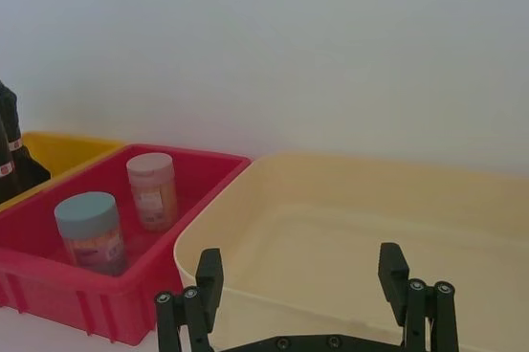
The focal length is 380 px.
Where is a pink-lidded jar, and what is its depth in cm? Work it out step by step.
Pixel: (151, 173)
Edges: (148, 153), (159, 230)
Size in the image = sqrt((159 - 148)^2 + (230 - 153)^2) = 78 px
Physical size: about 8.8 cm
Distance from the camera = focal length * physical size / size in the image = 380 * 8.8 / 78 = 42.9 cm
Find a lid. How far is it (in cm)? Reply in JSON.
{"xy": [87, 214], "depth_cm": 31.4}
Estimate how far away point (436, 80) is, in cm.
39.5
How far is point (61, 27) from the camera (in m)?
0.486
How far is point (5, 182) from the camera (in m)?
0.370
